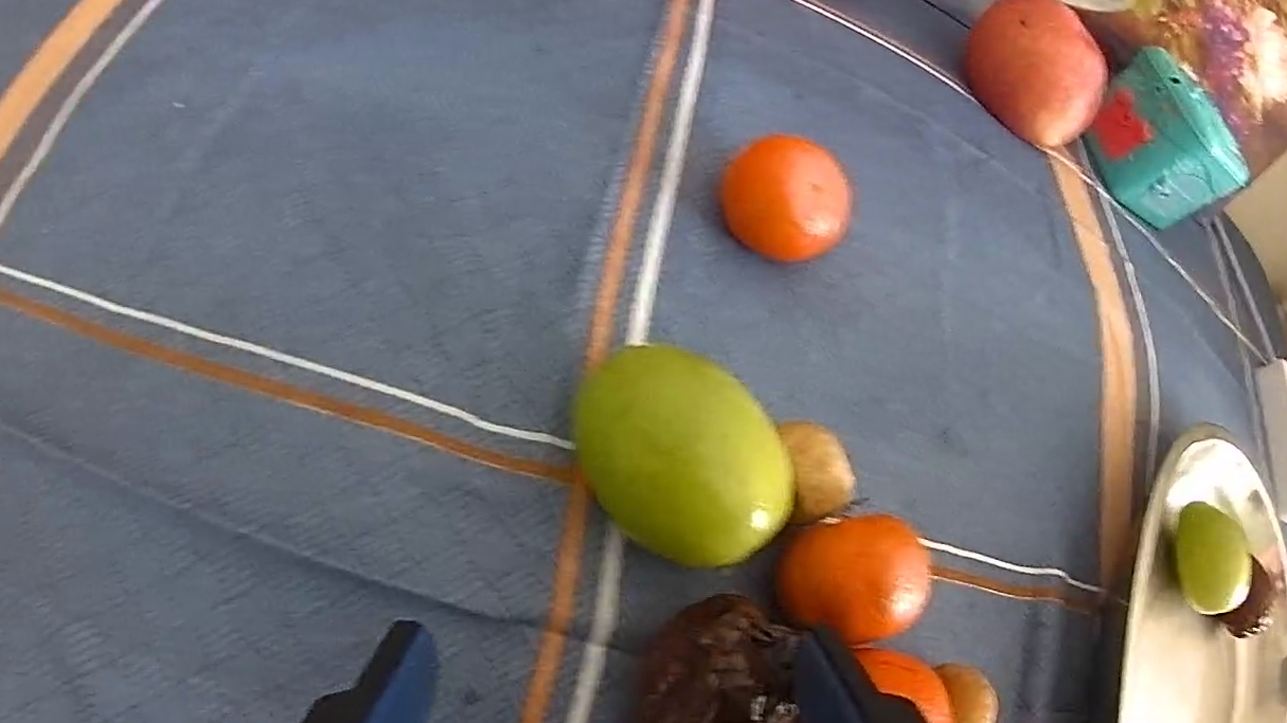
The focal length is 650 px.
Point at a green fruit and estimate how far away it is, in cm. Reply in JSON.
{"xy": [682, 456], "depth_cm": 11.9}
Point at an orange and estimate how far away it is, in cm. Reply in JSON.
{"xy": [783, 190], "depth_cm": 15.2}
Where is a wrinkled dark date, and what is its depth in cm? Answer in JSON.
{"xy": [717, 705], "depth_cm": 11.3}
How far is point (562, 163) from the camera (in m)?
0.164
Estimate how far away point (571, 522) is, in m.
0.141
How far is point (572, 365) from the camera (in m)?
0.151
